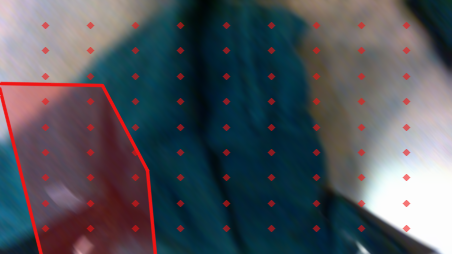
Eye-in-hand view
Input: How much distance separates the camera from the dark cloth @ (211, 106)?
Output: Measured from the camera, the dark cloth @ (211, 106) is 78 mm away.
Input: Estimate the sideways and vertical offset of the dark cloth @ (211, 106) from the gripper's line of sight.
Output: For the TCP to aim directly at the dark cloth @ (211, 106), the required in-plane correction is 4 mm left and 45 mm up.
